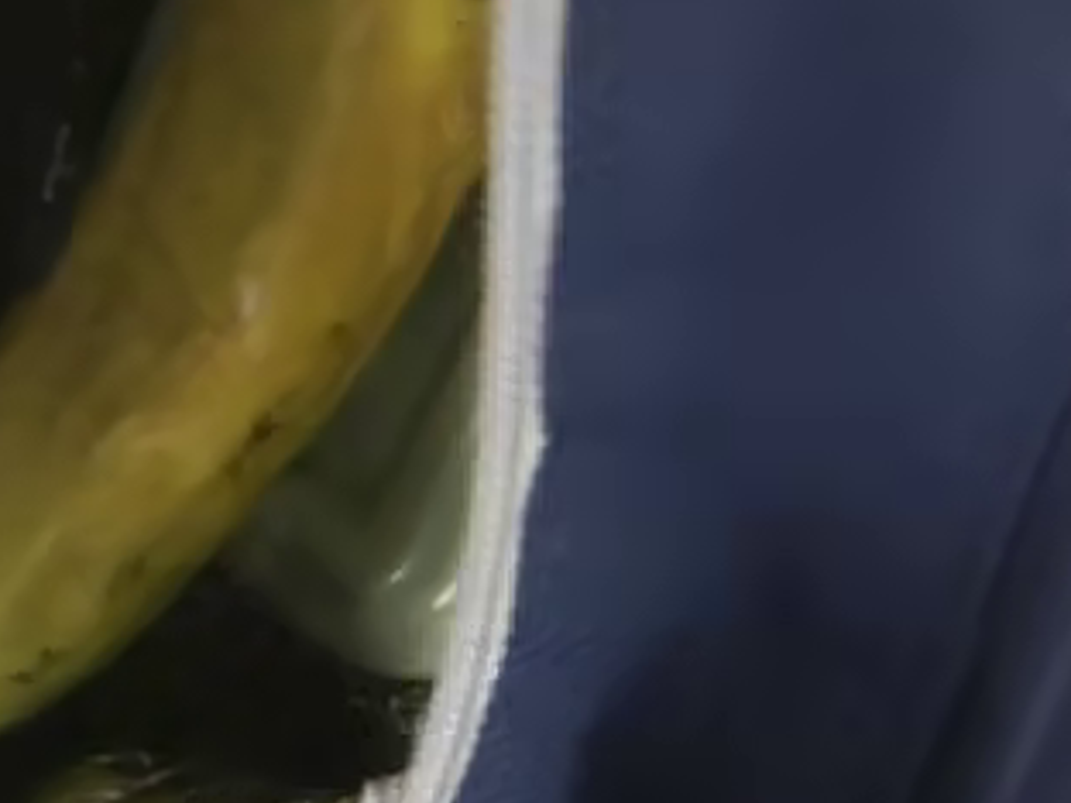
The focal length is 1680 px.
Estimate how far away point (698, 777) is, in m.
0.110
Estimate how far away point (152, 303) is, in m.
0.210
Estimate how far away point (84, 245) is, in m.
0.216
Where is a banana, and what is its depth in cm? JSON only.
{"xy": [293, 166], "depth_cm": 20.1}
